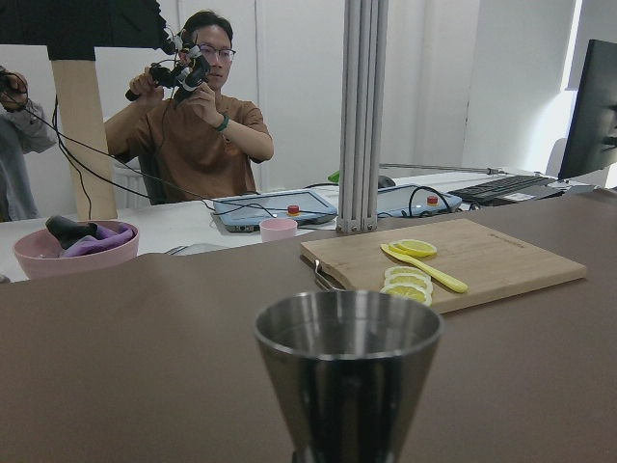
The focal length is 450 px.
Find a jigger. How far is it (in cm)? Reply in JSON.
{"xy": [348, 378], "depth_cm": 15.1}
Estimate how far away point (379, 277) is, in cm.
57.1
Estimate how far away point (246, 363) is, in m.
0.430
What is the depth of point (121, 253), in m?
0.733
